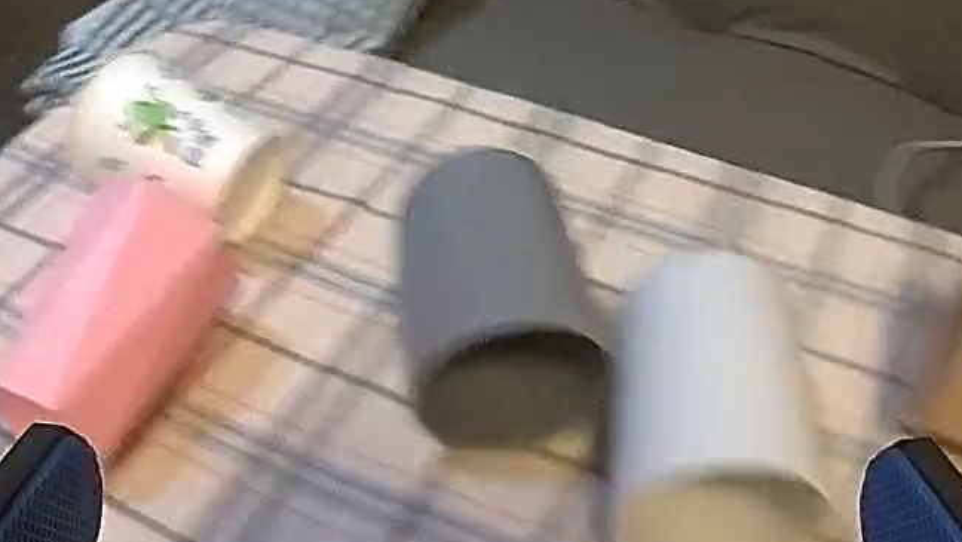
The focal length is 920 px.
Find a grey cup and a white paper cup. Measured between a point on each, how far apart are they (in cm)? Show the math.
Grey cup: pixel (539, 357), depth ≈ 34.2 cm
White paper cup: pixel (143, 116), depth ≈ 36.5 cm
Gap in the image plane ≈ 18.9 cm
Depth gap = 36.5 − 34.2 = 2.3 cm
Total distance = √(gap in the image plane² + depth gap²) = √(18.9² + 2.3²) = 19.0 cm
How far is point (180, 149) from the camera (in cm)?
36.1
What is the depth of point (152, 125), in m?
0.363
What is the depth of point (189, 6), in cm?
86.5
